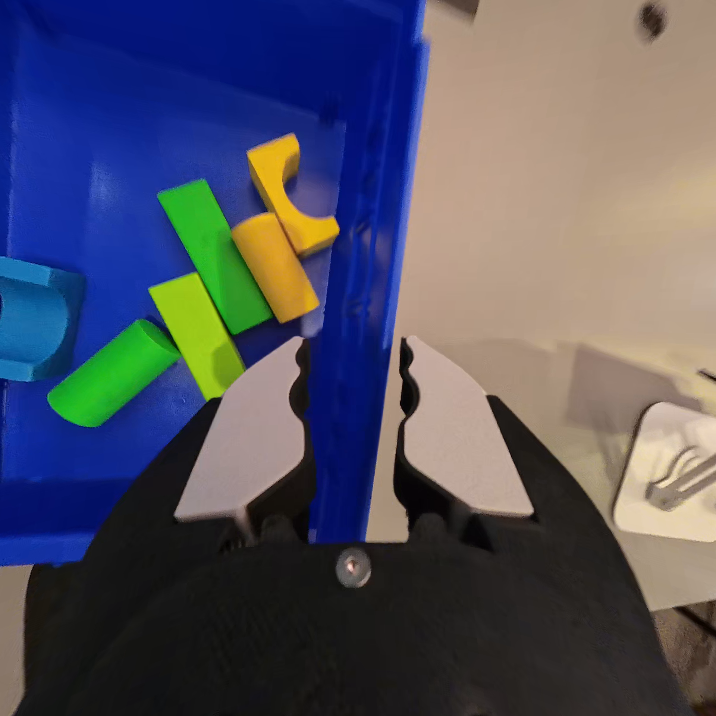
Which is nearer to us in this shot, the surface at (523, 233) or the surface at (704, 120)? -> The surface at (523, 233)
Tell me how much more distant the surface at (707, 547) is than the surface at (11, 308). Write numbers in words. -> Twenty-six centimetres
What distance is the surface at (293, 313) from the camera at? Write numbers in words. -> Nineteen centimetres
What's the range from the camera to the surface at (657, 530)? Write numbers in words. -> Thirty-nine centimetres
